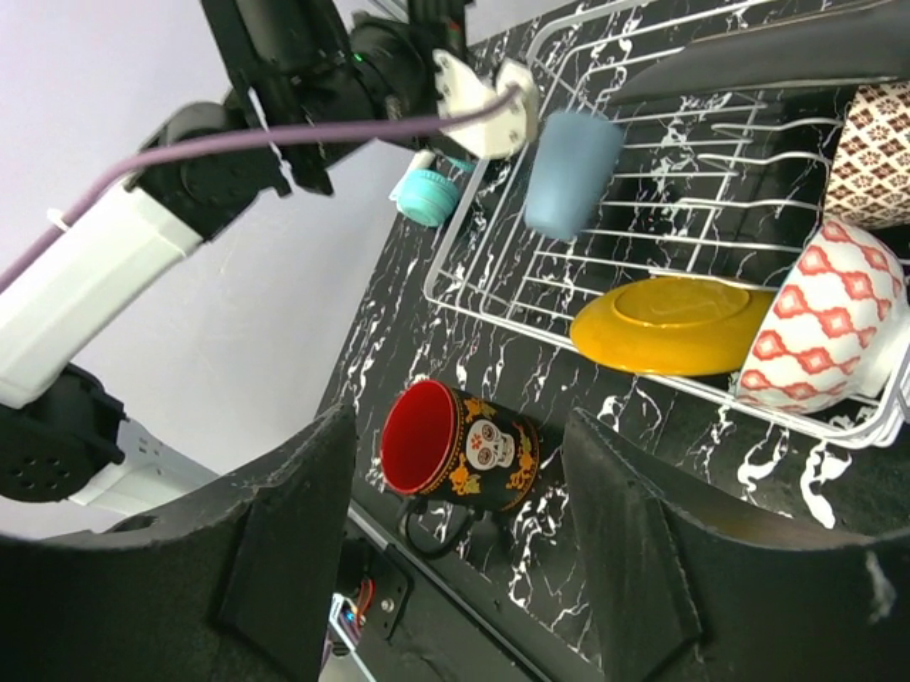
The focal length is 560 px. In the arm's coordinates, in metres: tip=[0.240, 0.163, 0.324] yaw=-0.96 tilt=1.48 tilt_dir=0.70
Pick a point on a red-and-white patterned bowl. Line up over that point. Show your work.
Red-and-white patterned bowl: at (825, 320)
Where the gripper would land: (836, 569)
Error right in the image ≈ 0.064 m
Error up in the image ≈ 0.088 m
Image right, in the arm's axes = (cos(yaw), sin(yaw)) = (cos(-0.96), sin(-0.96)) = (0.574, -0.819)
Image up, in the arm's axes = (-sin(yaw), cos(yaw)) = (0.819, 0.574)
Move = error right × image right + error up × image up = 0.064 × (0.574, -0.819) + 0.088 × (0.819, 0.574) = (0.109, -0.002) m
Target = tip + move = (0.240, 0.163) + (0.109, -0.002) = (0.349, 0.161) m
Length of the move = √(0.109² + (-0.002)²) = 0.109 m
Lined up to begin with (within 0.02 m)? 0.109 ≥ 0.02, so no
